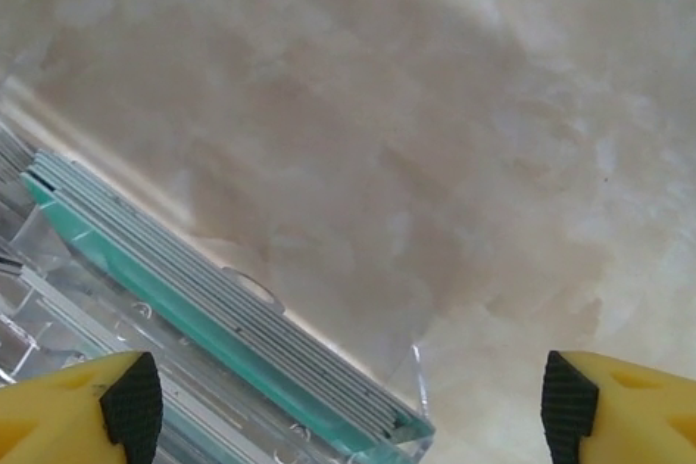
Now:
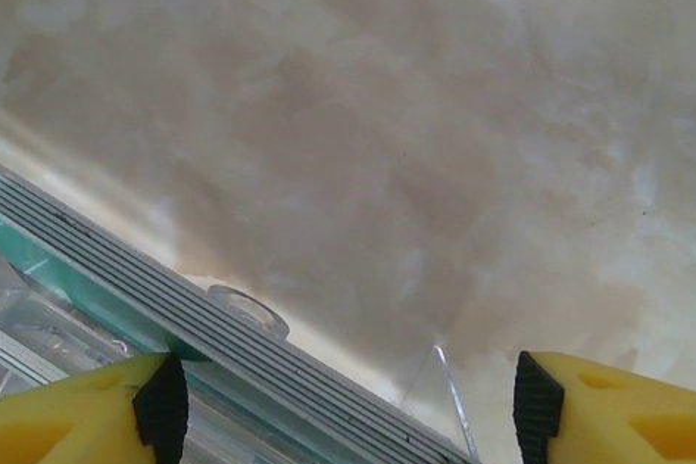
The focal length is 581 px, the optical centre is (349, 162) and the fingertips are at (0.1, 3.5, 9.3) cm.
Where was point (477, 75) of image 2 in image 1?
[457, 60]
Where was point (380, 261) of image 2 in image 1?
[372, 223]
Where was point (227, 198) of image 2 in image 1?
[238, 169]
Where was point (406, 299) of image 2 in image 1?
[396, 256]
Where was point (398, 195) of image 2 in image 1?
[388, 165]
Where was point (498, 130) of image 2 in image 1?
[476, 108]
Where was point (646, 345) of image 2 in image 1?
[609, 296]
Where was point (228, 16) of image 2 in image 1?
[239, 10]
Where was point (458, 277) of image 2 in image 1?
[441, 237]
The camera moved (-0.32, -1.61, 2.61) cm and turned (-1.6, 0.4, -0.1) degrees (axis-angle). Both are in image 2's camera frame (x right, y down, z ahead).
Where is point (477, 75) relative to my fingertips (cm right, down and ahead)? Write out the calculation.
In image 1: (457, 60)
Lens distortion: small
Without the rotation = (457, 60) rotated by (1.6, -0.4, 0.1) degrees = (454, 44)
Parallax in y = 44 − 75 = -31 px
Pixels from centre = 44 − 162 = -118 px
Depth = (focal length × move down − pixels from centre × move ahead) / parallax = (581 × (-1.61) − (-118) × 2.61) / (-31) = (-935.41 − (-307.98)) / (-31) = -627.43 / (-31) = 20.2 cm
Right of the camera = (x − centre x) × depth / focal length = (477 − 349) × 20.2 / 581 = 4.5 cm
Down from the camera = (y − centre y) × depth / focal length = (75 − 162) × 20.2 / 581 = -3.0 cm
From the fingertips = (right, down, depth) − fingertips = (4.5, -3.0, 20.2) − (0.1, 3.5, 9.3) = (4.4, -6.5, 10.9) cm
Between the fingers? no
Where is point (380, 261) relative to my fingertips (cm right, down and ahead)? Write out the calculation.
In image 1: (372, 223)
Lens distortion: small
Without the rotation = (372, 223) rotated by (1.6, -0.4, 0.1) degrees = (368, 207)
Parallax in y = 207 − 261 = -54 px
Pixels from centre = 207 − 162 = 45 px
Depth = (focal length × move down − pixels from centre × move ahead) / parallax = (581 × (-1.61) − 45 × 2.61) / (-54) = (-935.41 − 117.45) / (-54) = -1052.86 / (-54) = 19.5 cm
Right of the camera = (x − centre x) × depth / focal length = (380 − 349) × 19.5 / 581 = 1.0 cm
Down from the camera = (y − centre y) × depth / focal length = (261 − 162) × 19.5 / 581 = 3.3 cm
From the fingertips = (right, down, depth) − fingertips = (1.0, 3.3, 19.5) − (0.1, 3.5, 9.3) = (0.9, -0.2, 10.2) cm
Between the fingers? no
